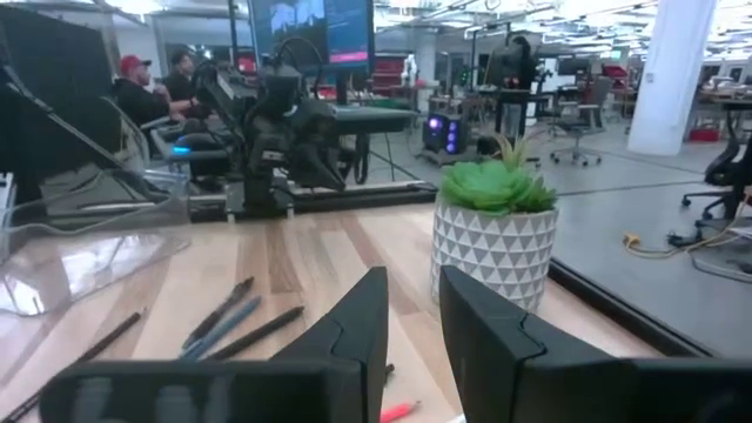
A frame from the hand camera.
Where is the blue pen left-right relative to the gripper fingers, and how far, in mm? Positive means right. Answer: -180
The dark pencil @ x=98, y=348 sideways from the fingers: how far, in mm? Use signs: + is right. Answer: -282
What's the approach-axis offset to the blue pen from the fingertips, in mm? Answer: 202
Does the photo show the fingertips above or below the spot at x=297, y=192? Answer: below
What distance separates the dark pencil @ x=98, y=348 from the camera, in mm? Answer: 366
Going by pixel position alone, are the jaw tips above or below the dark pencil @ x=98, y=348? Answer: above
